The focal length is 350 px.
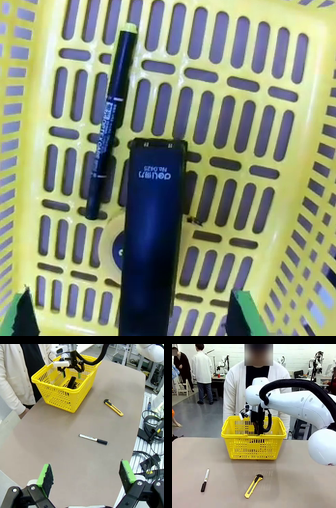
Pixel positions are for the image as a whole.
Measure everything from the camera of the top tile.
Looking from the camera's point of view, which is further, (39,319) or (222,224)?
(39,319)

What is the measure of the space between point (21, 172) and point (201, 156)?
12.4 cm

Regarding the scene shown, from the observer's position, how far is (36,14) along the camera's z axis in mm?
198

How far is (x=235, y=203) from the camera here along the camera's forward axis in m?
0.237

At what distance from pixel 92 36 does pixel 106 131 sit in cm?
6.5

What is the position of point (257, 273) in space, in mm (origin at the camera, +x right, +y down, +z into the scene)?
(68, 77, 249)

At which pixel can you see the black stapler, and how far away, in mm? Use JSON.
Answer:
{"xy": [153, 245], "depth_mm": 178}

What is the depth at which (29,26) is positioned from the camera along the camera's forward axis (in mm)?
195

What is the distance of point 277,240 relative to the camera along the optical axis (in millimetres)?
240

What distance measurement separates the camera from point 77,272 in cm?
25.5

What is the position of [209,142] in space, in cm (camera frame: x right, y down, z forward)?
(2.7, -1.7, 22.8)

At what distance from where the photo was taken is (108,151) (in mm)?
222

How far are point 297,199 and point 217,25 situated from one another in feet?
0.413

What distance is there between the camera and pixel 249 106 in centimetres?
22.4

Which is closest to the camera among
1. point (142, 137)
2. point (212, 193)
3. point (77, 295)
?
point (142, 137)

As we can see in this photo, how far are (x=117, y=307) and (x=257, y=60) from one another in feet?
0.689

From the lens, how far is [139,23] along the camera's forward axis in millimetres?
211

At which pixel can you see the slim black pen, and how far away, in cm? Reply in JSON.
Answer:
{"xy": [107, 125], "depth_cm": 21.6}

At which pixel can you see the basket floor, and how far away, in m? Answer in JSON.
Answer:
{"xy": [234, 143], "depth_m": 0.228}
